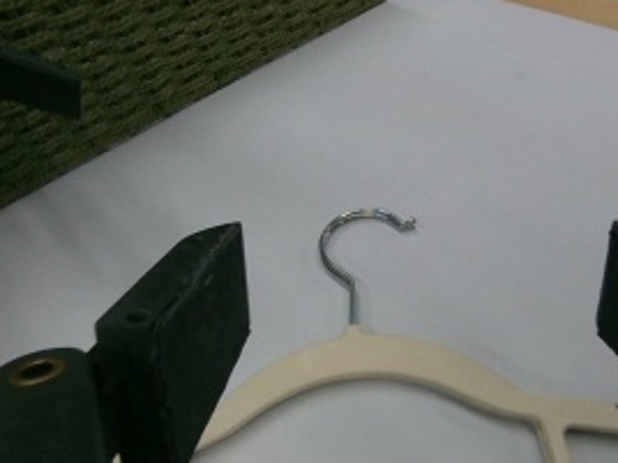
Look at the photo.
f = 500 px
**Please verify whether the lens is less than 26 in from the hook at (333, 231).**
yes

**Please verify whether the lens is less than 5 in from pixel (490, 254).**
no

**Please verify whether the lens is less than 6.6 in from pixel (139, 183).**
no

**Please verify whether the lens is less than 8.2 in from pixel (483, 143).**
no

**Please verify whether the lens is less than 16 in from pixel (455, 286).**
yes

